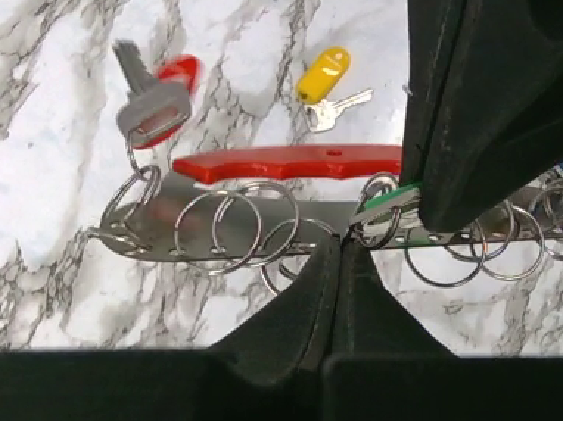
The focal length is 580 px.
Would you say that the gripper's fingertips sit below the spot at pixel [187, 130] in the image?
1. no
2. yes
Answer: 2.
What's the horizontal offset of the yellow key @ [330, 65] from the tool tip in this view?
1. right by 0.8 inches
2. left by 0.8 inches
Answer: 2.
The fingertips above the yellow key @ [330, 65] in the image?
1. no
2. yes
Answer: 1.
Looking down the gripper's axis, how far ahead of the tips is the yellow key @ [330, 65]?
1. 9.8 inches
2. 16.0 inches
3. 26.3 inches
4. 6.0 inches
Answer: 1.
